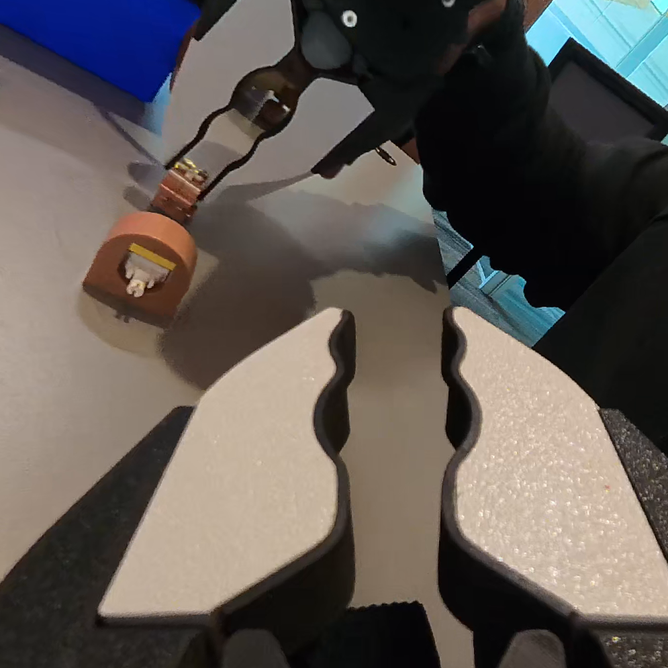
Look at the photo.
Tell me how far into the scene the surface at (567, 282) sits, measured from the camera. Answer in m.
0.419 metres

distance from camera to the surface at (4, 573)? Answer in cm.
13.3 centimetres

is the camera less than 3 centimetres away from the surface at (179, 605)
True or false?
False

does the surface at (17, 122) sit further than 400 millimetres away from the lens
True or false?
False

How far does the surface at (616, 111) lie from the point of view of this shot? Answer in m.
0.839 metres

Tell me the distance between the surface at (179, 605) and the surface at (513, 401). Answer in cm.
5.9 centimetres

